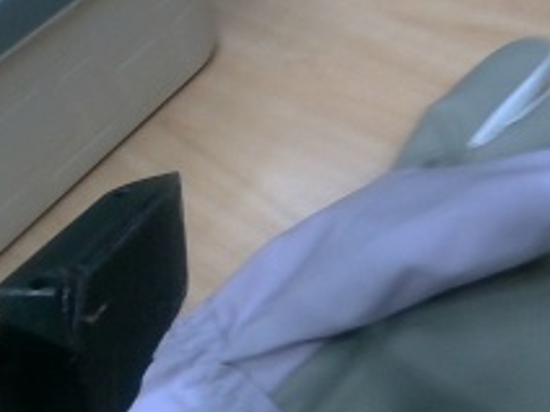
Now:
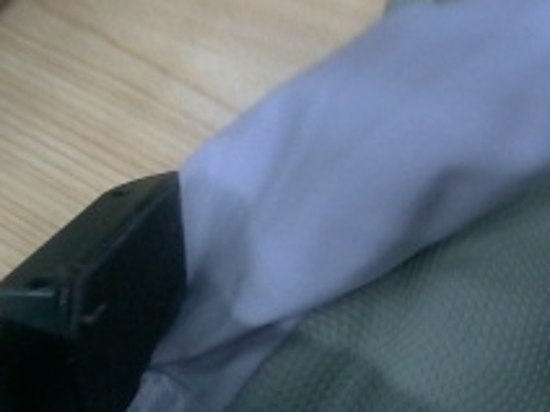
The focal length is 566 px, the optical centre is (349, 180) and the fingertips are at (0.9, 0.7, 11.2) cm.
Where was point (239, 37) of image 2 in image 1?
[297, 165]
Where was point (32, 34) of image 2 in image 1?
[158, 148]
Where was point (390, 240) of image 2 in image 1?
[375, 302]
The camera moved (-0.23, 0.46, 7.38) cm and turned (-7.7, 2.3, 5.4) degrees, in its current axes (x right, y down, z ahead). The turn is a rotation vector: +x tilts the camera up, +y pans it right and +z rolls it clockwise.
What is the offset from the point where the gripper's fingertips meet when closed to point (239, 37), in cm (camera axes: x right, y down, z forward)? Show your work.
Match in image 1: (297, 165)
Lens distortion: small
Corrected for the turn = (297, 165) rotated by (7.7, -2.3, -5.4) degrees = (268, 94)
Shift in y = 94 - 37 = 57 px
Pixels from centre = 94 - 180 = -86 px
Depth = (focal length * move down - pixels from centre * move ahead) / shift = (566 * 0.46 - (-86) * 7.38) / 57 = (260.36 - (-634.68)) / 57 = 895.04 / 57 = 15.7 cm
Right of the camera = (x - centre x) * depth / focal length = (239 - 349) * 15.7 / 566 = -3.1 cm
Down from the camera = (y - centre y) * depth / focal length = (37 - 180) * 15.7 / 566 = -4.0 cm
Offset = (right, down, depth) - fingertips = (-3.1, -4.0, 15.7) - (0.9, 0.7, 11.2) = (-4.0, -4.7, 4.5) cm
Would the fingertips close on that exact spot? no
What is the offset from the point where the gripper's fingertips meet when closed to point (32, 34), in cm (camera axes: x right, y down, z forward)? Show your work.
Match in image 1: (158, 148)
Lens distortion: small
Corrected for the turn = (158, 148) rotated by (7.7, -2.3, -5.4) degrees = (123, 90)
Shift in x = 123 - 32 = 91 px
Pixels from centre = 123 - 349 = -226 px
Depth = (focal length * move right - pixels from centre * move ahead) / shift = (566 * (-0.23) - (-226) * 7.38) / 91 = (-130.18 - (-1667.88)) / 91 = 1537.7 / 91 = 16.9 cm
Right of the camera = (x - centre x) * depth / focal length = (32 - 349) * 16.9 / 566 = -9.5 cm
Down from the camera = (y - centre y) * depth / focal length = (34 - 180) * 16.9 / 566 = -4.4 cm
Offset = (right, down, depth) - fingertips = (-9.5, -4.4, 16.9) - (0.9, 0.7, 11.2) = (-10.4, -5.1, 5.7) cm
Would the fingertips close on that exact spot? no
